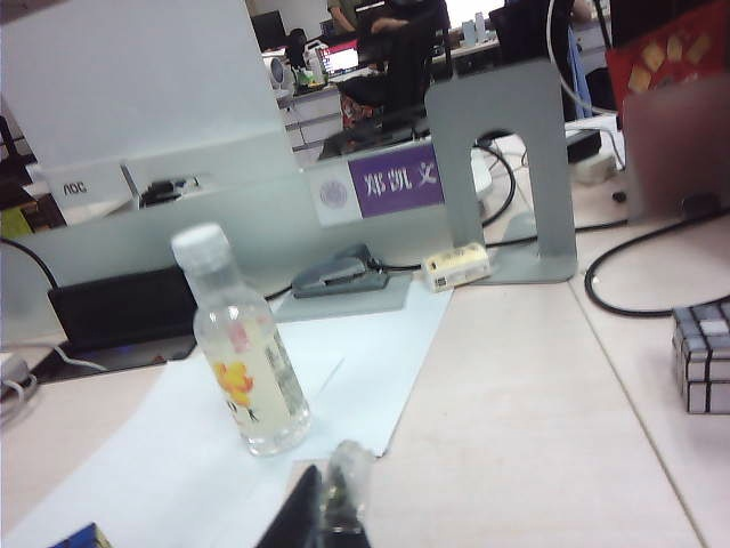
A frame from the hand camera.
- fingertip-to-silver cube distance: 0.36 m
